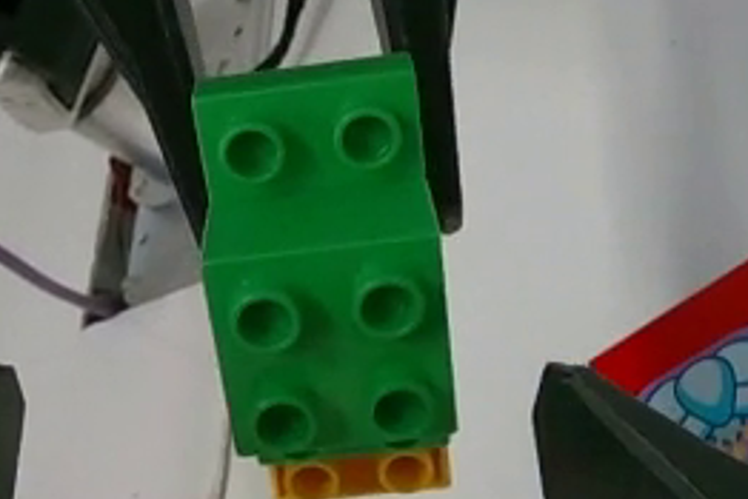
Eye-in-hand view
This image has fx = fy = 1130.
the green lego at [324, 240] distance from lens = 0.146 meters
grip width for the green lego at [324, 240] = 0.031 meters
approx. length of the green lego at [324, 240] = 0.054 meters
